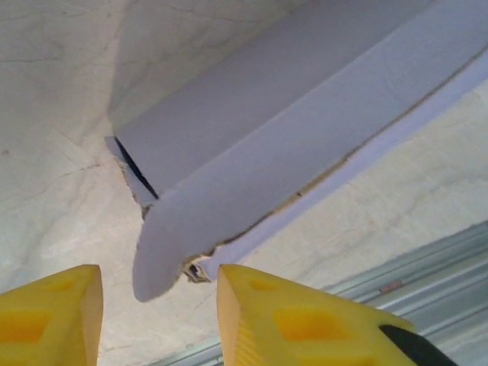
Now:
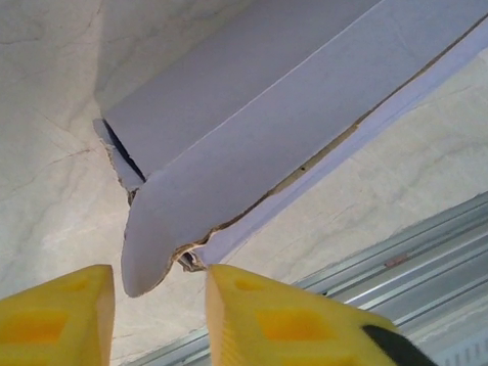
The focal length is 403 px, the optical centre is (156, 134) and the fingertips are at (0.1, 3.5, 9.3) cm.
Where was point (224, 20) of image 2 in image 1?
[232, 49]
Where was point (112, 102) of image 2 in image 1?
[123, 121]
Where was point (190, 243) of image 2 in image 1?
[198, 254]
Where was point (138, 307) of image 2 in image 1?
[138, 318]
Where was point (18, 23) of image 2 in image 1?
[40, 43]
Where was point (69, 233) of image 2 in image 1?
[75, 243]
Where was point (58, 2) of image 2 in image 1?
[78, 26]
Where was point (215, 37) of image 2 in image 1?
[223, 64]
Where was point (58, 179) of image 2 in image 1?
[68, 191]
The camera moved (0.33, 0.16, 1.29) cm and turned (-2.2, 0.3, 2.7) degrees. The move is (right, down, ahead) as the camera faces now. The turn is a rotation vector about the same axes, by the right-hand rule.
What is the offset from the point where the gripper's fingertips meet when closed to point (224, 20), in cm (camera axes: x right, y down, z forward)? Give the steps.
In image 1: (232, 49)
Lens distortion: small
With the camera's turn undone = (232, 49) rotated by (2.2, -0.3, -2.7) degrees = (226, 29)
Disparity in y = 29 - 20 = 9 px, too small to triangulate
Depth by eye ~ 23.7 cm
Right of the camera = (x - centre x) * depth / focal length = (224 - 156) * 23.7 / 403 = 4.0 cm
Down from the camera = (y - centre y) * depth / focal length = (20 - 134) * 23.7 / 403 = -6.7 cm
Offset = (right, down, depth) - fingertips = (4.0, -6.7, 23.7) - (0.1, 3.5, 9.3) = (3.9, -10.2, 14.4) cm
Between the fingers? no
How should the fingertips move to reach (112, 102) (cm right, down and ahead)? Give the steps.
In image 1: (123, 121)
Lens distortion: small
With the camera's turn undone = (123, 121) rotated by (2.2, -0.3, -2.7) degrees = (120, 107)
Disparity in x = 120 - 112 = 8 px, too small to triangulate
Depth by eye ~ 23.2 cm
Right of the camera = (x - centre x) * depth / focal length = (112 - 156) * 23.2 / 403 = -2.5 cm
Down from the camera = (y - centre y) * depth / focal length = (102 - 134) * 23.2 / 403 = -1.8 cm
Offset = (right, down, depth) - fingertips = (-2.5, -1.8, 23.2) - (0.1, 3.5, 9.3) = (-2.6, -5.3, 13.9) cm
Between the fingers? no
